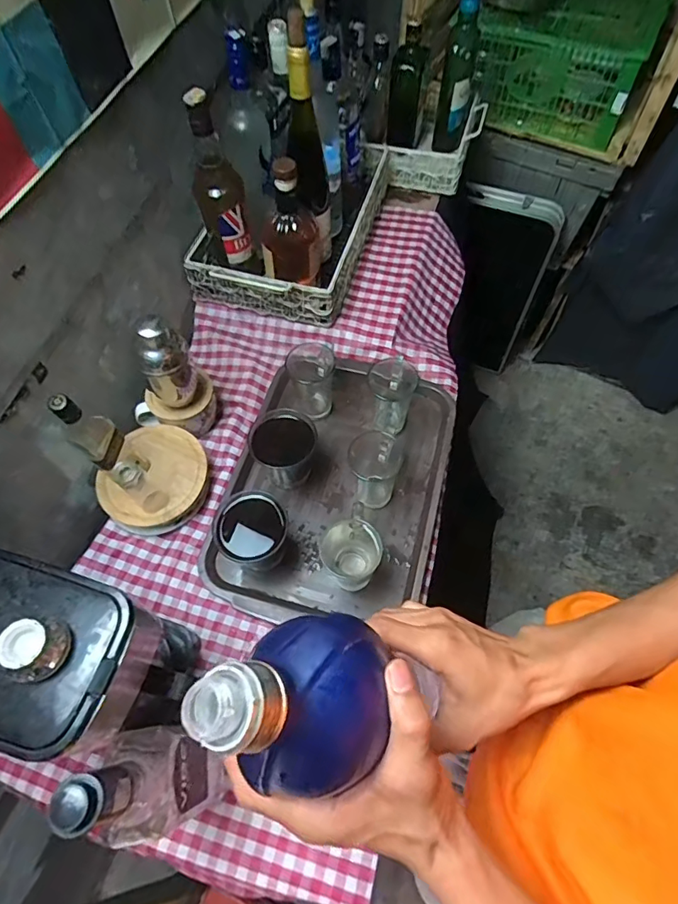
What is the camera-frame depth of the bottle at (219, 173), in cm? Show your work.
Edge pixels: (194, 86), (239, 270)
True span across the line of sight ~ 28.6 cm
Apparent span = sqrt((239 - 194)**2 + (270 - 86)**2) = 189 px
Focal length ~ 490 px
Distance from the camera = focal length * true span / apparent span = 490 * 28.6 / 189 = 74.1 cm
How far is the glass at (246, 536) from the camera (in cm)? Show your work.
Edge pixels: (255, 492), (255, 570)
True span across the line of sight ~ 10.3 cm
Apparent span = 570 - 492 = 78 px
Distance from the camera = focal length * true span / apparent span = 490 * 10.3 / 78 = 64.7 cm
